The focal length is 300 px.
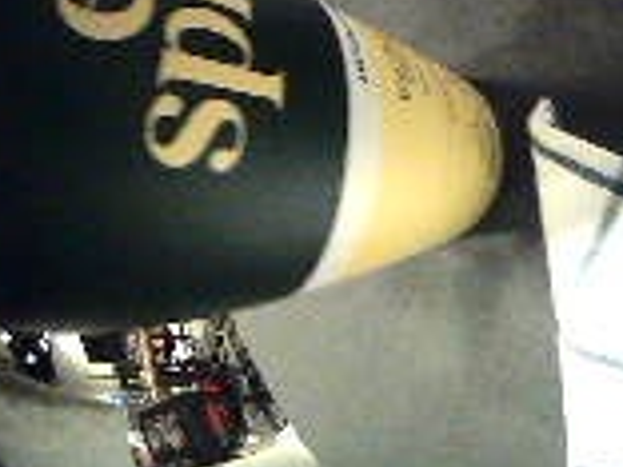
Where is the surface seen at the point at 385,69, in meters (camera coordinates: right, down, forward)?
(0.016, -0.038, 0.063)

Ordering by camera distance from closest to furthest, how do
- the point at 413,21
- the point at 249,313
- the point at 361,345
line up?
the point at 413,21, the point at 361,345, the point at 249,313

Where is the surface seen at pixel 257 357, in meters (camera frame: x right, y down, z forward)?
(-0.063, 0.134, 0.343)

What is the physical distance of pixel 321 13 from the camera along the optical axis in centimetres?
5.7

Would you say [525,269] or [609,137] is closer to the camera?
[609,137]

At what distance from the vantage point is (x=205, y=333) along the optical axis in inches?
115.99

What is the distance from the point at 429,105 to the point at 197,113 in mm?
60

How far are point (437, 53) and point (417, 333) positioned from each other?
0.154 metres

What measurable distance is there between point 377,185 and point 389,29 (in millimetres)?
151

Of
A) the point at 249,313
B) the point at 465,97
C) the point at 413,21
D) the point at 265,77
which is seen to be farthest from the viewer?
the point at 249,313

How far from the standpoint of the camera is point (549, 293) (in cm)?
10.0

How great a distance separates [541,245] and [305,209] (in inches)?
3.99

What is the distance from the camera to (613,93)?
64mm

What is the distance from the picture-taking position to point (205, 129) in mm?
42

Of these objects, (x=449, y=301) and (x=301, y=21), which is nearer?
(x=301, y=21)

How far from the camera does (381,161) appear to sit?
0.064 metres

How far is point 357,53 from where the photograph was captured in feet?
0.192

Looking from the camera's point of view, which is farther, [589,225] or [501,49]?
[501,49]

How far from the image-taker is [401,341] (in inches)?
6.71

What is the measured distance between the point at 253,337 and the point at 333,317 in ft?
0.505

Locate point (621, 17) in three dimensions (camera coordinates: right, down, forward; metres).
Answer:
(0.117, -0.076, 0.051)

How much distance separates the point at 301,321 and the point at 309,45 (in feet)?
0.756

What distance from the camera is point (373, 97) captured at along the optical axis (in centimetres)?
6.0
